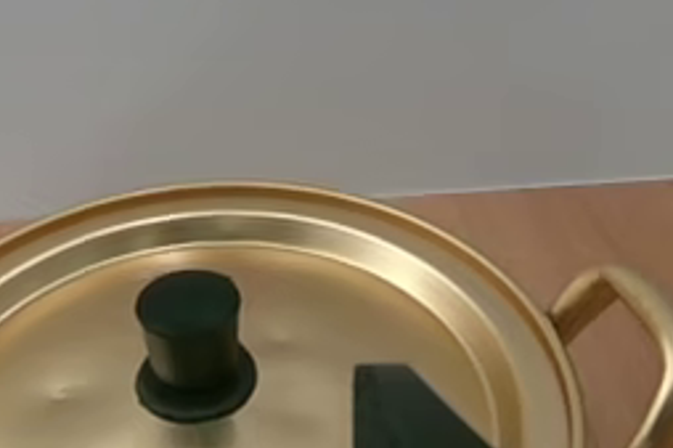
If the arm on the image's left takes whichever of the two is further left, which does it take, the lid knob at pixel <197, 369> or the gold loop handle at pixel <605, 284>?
the lid knob
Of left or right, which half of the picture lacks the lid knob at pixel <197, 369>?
right
